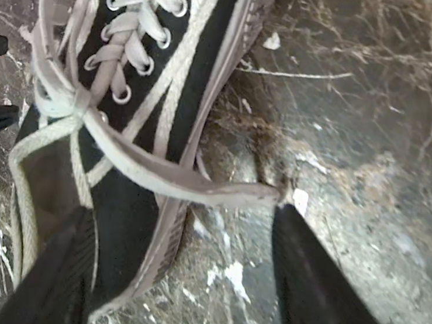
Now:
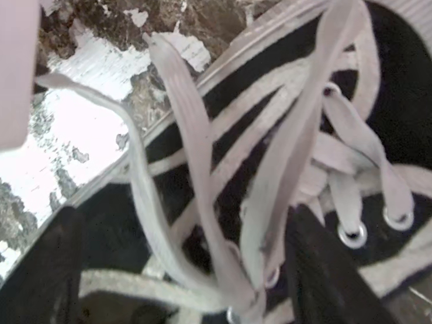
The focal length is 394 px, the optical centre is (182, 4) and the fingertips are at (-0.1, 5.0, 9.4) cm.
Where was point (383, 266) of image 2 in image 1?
[181, 45]
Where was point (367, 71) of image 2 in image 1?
out of view
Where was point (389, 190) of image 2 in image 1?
out of view
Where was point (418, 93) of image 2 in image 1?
out of view
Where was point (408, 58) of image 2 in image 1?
out of view
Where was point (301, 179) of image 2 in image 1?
[117, 24]
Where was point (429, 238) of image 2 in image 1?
[197, 5]
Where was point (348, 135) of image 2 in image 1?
out of view
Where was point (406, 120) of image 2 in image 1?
out of view
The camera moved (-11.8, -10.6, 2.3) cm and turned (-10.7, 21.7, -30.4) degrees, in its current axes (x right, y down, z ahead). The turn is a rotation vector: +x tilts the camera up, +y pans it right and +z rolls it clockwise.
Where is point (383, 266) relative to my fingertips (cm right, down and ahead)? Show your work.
Same point in image 1: (181, 45)
Lens distortion: small
Corrected for the turn = (181, 45) rotated by (10.7, -21.7, 30.4) degrees = (28, -74)
Shift in x = 28 - 383 = -355 px
Pixels from centre = 28 - 182 = -154 px
Depth = (focal length * move right - pixels from centre * move ahead) / shift = (394 * (-11.8) - (-154) * 2.3) / (-355) = (-4649.2 - (-354.2)) / (-355) = -4295 / (-355) = 12.1 cm
Right of the camera: about 6.2 cm
Down from the camera: about 7.6 cm
From the fingertips = (right, down, depth) - fingertips = (6.2, 7.6, 12.1) - (-0.1, 5.0, 9.4) = (6.3, 2.6, 2.7) cm
If I closed now, would that point be between the fingertips? no
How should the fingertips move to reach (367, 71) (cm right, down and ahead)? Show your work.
Same point in image 1: out of view, so can't triangulate
Depth: about 13.0 cm
Right of the camera = (x - centre x) * depth / focal length = (367 - 182) * 13.0 / 394 = 6.1 cm
Down from the camera = (y - centre y) * depth / focal length = (71 - 4) * 13.0 / 394 = 2.2 cm
From the fingertips = (right, down, depth) - fingertips = (6.1, 2.2, 13.0) - (-0.1, 5.0, 9.4) = (6.2, -2.8, 3.6) cm
If I closed now, would that point be between the fingertips? no
